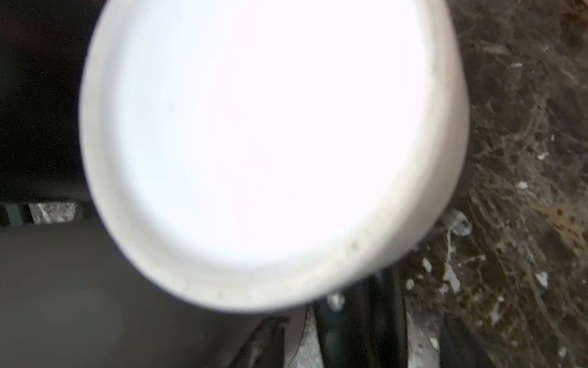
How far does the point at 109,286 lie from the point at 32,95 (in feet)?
0.186

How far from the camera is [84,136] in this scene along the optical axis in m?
0.070

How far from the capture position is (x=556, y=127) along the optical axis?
11.5cm

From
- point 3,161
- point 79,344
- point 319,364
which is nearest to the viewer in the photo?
point 79,344

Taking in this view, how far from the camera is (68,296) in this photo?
0.086m

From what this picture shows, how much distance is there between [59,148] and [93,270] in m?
0.049

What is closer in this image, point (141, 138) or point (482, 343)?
point (141, 138)

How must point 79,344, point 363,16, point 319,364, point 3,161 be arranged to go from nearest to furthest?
1. point 363,16
2. point 79,344
3. point 3,161
4. point 319,364

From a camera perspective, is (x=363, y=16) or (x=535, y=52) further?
(x=535, y=52)

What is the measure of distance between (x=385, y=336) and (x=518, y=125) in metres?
0.094

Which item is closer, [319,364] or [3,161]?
[3,161]

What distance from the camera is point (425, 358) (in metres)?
0.137

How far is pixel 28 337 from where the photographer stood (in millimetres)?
77

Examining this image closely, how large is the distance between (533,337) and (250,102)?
0.437 feet

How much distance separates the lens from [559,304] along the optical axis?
0.378 feet

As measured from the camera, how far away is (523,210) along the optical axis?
12.0 cm

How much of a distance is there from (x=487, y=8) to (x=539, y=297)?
0.370 feet

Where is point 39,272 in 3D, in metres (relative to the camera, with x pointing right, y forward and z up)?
(-0.052, 0.087, -0.017)

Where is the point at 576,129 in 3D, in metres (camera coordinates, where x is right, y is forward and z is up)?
(0.110, 0.112, 0.019)

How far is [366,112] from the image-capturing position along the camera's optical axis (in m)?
0.049

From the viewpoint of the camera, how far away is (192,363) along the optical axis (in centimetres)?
10.0

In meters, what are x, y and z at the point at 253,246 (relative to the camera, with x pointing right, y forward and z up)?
(-0.006, 0.057, -0.009)

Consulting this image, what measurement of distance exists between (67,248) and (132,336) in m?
0.025
